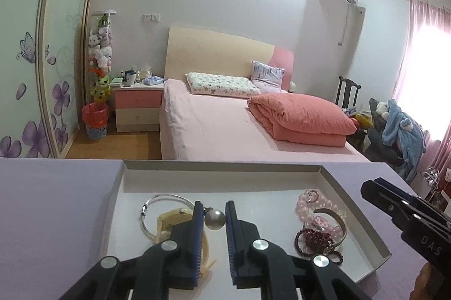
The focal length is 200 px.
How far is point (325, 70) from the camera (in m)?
2.299
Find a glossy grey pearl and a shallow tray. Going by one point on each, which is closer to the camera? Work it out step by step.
Glossy grey pearl: pixel (215, 220), depth ≈ 11.7 cm
Shallow tray: pixel (357, 244), depth ≈ 21.3 cm
Comparison: 11.7 < 21.3
Closer to the camera: glossy grey pearl
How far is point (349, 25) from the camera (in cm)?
193.3
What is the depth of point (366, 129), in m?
1.792
